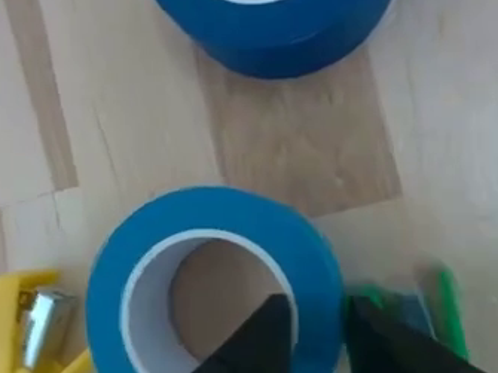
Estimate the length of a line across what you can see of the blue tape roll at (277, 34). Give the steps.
Physical span: about 4.3 cm
Opposite edges: (174, 20), (379, 20)
Apparent span = 379 - 174 = 205 px
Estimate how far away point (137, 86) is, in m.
0.12
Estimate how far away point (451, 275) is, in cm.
10.7
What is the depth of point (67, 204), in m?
0.12
